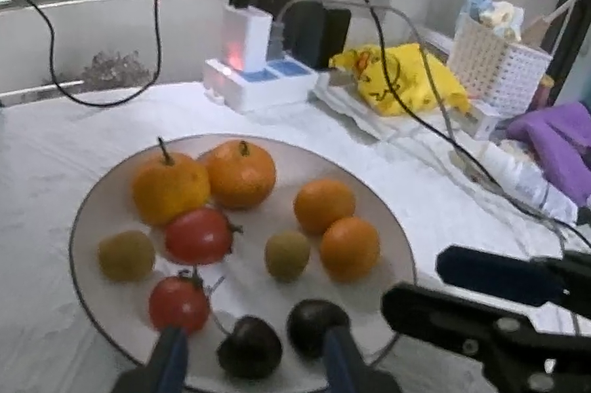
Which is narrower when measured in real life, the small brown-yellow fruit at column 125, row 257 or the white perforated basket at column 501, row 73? the small brown-yellow fruit
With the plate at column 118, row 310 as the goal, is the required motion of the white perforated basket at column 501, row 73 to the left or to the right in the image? left
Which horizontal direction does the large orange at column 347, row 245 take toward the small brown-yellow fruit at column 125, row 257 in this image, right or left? left
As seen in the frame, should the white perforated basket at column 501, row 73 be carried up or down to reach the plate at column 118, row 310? down
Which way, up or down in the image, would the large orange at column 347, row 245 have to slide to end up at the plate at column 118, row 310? down
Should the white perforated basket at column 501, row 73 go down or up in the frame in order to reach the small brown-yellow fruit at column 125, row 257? down
